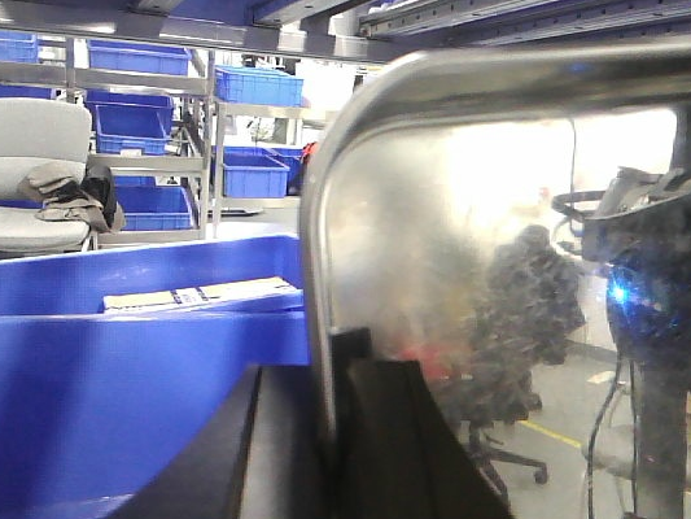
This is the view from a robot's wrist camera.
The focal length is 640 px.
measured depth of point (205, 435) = 4 in
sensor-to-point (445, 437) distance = 4 in
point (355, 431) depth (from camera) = 4 in
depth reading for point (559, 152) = 6 in
